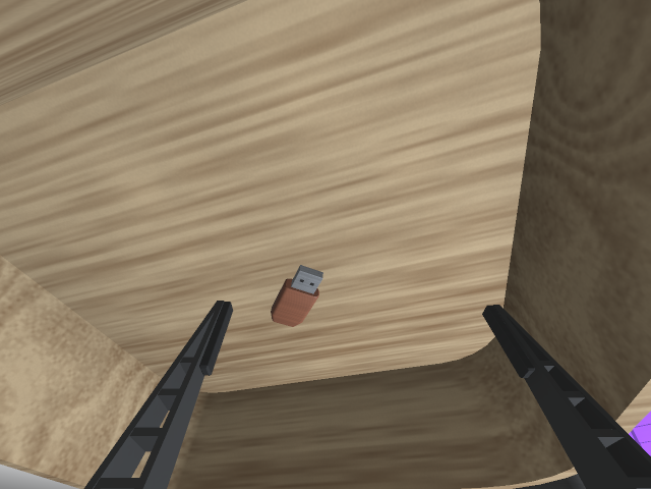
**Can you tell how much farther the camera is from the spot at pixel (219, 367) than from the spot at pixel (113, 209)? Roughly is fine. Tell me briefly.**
The spot at pixel (219, 367) sits 8 cm further back.

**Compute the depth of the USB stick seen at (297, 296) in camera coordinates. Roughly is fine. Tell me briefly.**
I'd say 13 cm.

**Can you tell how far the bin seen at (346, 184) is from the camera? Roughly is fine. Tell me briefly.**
The depth is 11 cm.

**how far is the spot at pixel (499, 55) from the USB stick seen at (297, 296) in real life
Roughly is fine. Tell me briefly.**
Estimated: 12 cm.

